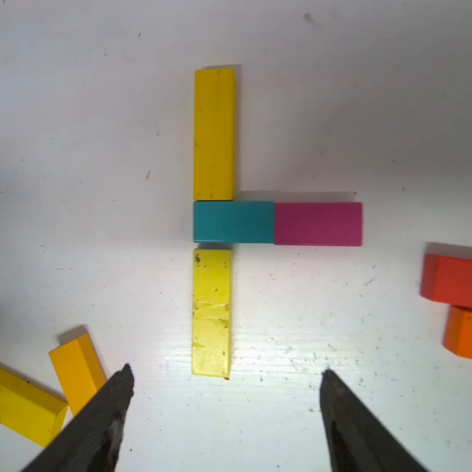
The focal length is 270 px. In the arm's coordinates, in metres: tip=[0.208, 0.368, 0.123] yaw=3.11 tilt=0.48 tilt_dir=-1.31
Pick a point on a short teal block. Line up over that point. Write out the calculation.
Short teal block: at (233, 222)
Where the gripper would land: (241, 303)
Offset right in the picture: about -0.006 m
Offset up in the picture: about 0.058 m
Picture right, in the arm's axes = (cos(yaw), sin(yaw)) = (cos(3.11), sin(3.11)) = (-1.000, 0.032)
Picture up, in the arm's axes = (-sin(yaw), cos(yaw)) = (-0.032, -1.000)
Move = offset right * picture right + offset up * picture up = -0.006 * (-1.000, 0.032) + 0.058 * (-0.032, -1.000) = (0.004, -0.058) m
Target = tip + move = (0.208, 0.368) + (0.004, -0.058) = (0.212, 0.310) m
Distance to move = sqrt(0.004^2 + (-0.058)^2) = 0.058 m
Lined up to begin with (within 0.02 m)? 0.058 >= 0.02, so no
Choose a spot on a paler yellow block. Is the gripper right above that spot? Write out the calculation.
Paler yellow block: at (211, 312)
Where the gripper would land: (241, 303)
Offset right in the picture: about -0.021 m
Offset up in the picture: about -0.005 m
Picture right, in the arm's axes = (cos(yaw), sin(yaw)) = (cos(3.11), sin(3.11)) = (-1.000, 0.032)
Picture up, in the arm's axes = (-sin(yaw), cos(yaw)) = (-0.032, -1.000)
Move = offset right * picture right + offset up * picture up = -0.021 * (-1.000, 0.032) + (-0.005) * (-0.032, -1.000) = (0.021, 0.004) m
Target = tip + move = (0.208, 0.368) + (0.021, 0.004) = (0.229, 0.372) m
Distance to move = sqrt(0.021^2 + 0.004^2) = 0.021 m
Lined up (within 0.02 m)? 0.021 >= 0.02, so no
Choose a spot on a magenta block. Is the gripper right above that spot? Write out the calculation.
Magenta block: at (318, 224)
Where the gripper would land: (241, 303)
Offset right in the picture: about 0.054 m
Offset up in the picture: about 0.058 m
Picture right, in the arm's axes = (cos(yaw), sin(yaw)) = (cos(3.11), sin(3.11)) = (-1.000, 0.032)
Picture up, in the arm's axes = (-sin(yaw), cos(yaw)) = (-0.032, -1.000)
Move = offset right * picture right + offset up * picture up = 0.054 * (-1.000, 0.032) + 0.058 * (-0.032, -1.000) = (-0.056, -0.056) m
Target = tip + move = (0.208, 0.368) + (-0.056, -0.056) = (0.152, 0.312) m
Distance to move = sqrt((-0.056)^2 + (-0.056)^2) = 0.079 m
Lined up (within 0.02 m)? 0.079 >= 0.02, so no
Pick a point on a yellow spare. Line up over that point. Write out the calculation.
Yellow spare: at (13, 402)
Where the gripper would land: (241, 303)
Offset right in the picture: about -0.187 m
Offset up in the picture: about -0.083 m
Picture right, in the arm's axes = (cos(yaw), sin(yaw)) = (cos(3.11), sin(3.11)) = (-1.000, 0.032)
Picture up, in the arm's axes = (-sin(yaw), cos(yaw)) = (-0.032, -1.000)
Move = offset right * picture right + offset up * picture up = -0.187 * (-1.000, 0.032) + (-0.083) * (-0.032, -1.000) = (0.190, 0.077) m
Target = tip + move = (0.208, 0.368) + (0.190, 0.077) = (0.398, 0.445) m
Distance to move = sqrt(0.190^2 + 0.077^2) = 0.205 m
Lined up to begin with (within 0.02 m)? 0.205 >= 0.02, so no
